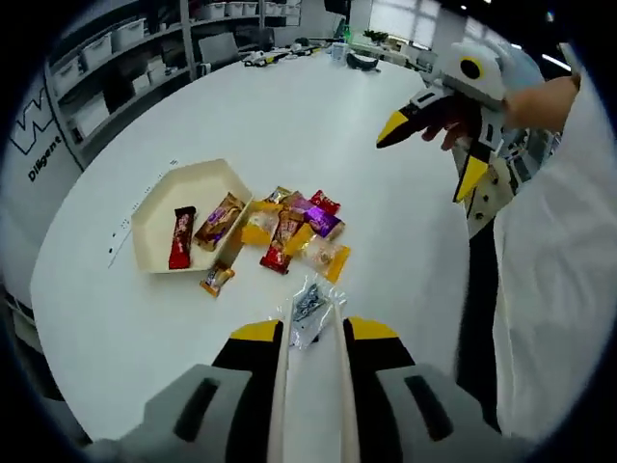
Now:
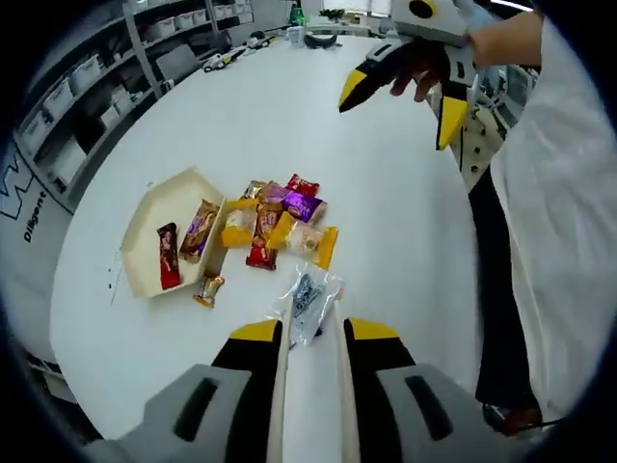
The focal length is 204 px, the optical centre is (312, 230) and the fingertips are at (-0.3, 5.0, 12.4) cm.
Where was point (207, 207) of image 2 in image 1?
[232, 201]
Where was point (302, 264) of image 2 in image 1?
[312, 274]
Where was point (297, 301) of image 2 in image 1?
[301, 307]
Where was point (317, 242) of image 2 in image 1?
[330, 258]
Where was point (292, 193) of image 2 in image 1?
[315, 208]
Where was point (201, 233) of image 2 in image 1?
[221, 225]
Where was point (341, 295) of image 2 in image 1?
[343, 307]
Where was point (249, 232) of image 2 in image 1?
[268, 235]
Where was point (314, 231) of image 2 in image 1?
[330, 247]
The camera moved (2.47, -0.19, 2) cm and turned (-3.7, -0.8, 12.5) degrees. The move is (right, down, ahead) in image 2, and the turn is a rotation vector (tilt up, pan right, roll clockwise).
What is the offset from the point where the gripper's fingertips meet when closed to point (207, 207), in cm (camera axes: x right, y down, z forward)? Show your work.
Same point in image 1: (232, 201)
Lens distortion: too large to triangulate
Estimated depth ≈ 25.0 cm
Right of the camera ≈ -14.2 cm
Down from the camera ≈ -3.1 cm
From the fingertips = (right, down, depth) - fingertips = (-14.2, -3.1, 25.0) - (-0.3, 5.0, 12.4) = (-13.9, -8.1, 12.6) cm
Between the fingers? no
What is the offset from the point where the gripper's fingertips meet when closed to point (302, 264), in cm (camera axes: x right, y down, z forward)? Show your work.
Same point in image 1: (312, 274)
Lens distortion: small
With the camera's turn undone = (312, 274) rotated by (3.7, 0.8, -12.5) degrees = (323, 259)
Parallax in x = 323 - 302 = 21 px
Pixels from centre = 323 - 312 = 11 px
Depth = (focal length · move right - pixels from centre · move ahead) / parallax = (204 · 2.47 - 11 · 2) / 21 = (503.88 - 22) / 21 = 481.88 / 21 = 22.9 cm
Right of the camera = (x - centre x) · depth / focal length = (302 - 312) · 22.9 / 204 = -1.1 cm
Down from the camera = (y - centre y) · depth / focal length = (264 - 230) · 22.9 / 204 = 3.8 cm
From the fingertips = (right, down, depth) - fingertips = (-1.1, 3.8, 22.9) - (-0.3, 5.0, 12.4) = (-0.8, -1.2, 10.5) cm
Between the fingers? no
